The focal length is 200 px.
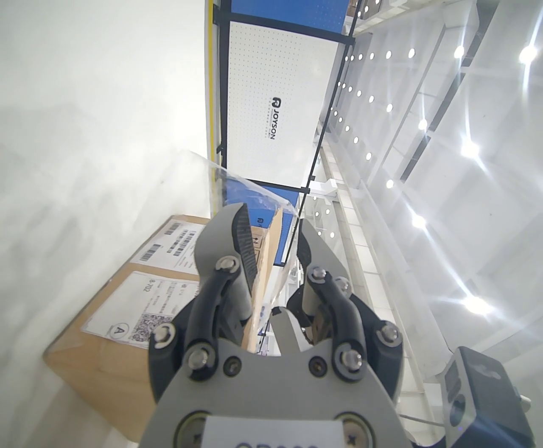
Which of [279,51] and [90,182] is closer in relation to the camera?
[90,182]

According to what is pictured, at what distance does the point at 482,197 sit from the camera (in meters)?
3.641

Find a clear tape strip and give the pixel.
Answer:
(236, 186)

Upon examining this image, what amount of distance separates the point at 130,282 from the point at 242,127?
2225 mm

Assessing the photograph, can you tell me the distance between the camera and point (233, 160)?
7.814ft

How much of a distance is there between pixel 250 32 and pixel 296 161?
1.226 m

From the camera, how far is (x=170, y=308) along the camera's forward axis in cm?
19.2

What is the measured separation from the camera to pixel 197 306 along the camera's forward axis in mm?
73

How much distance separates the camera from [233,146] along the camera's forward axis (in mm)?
2276

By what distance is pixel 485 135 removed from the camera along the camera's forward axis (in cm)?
362.1

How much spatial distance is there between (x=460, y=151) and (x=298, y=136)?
163.82 inches

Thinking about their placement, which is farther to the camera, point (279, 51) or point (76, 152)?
point (279, 51)

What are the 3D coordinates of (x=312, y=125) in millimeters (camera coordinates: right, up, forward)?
(366, 1018, 2077)

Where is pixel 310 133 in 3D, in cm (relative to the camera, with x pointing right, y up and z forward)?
(35.2, 95.7, 212.9)

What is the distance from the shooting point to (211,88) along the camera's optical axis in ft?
5.899

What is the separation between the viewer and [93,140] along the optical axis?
166 millimetres

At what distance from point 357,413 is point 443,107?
6375mm

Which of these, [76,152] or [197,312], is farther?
[76,152]
